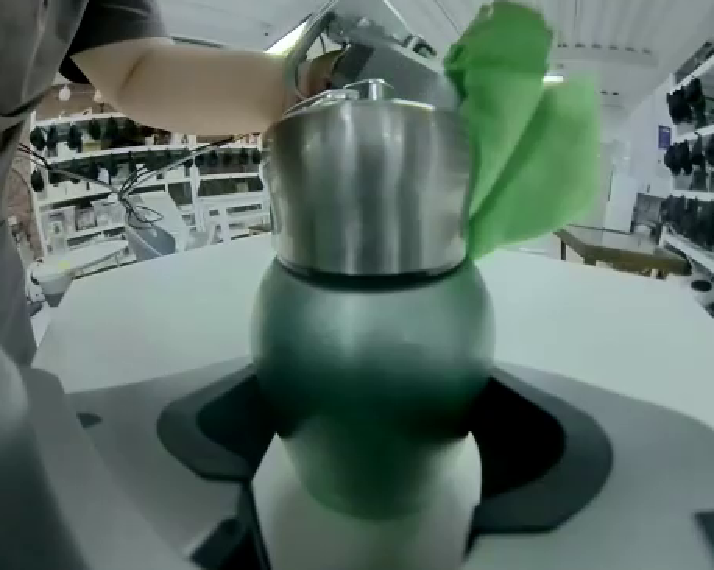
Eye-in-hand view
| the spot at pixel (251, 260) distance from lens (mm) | 366 |
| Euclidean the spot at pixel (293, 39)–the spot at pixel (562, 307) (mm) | 3183 |
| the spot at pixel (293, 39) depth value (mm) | 1696 |
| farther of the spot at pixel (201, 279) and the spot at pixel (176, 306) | spot at pixel (201, 279) |
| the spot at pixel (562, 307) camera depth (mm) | 210 |
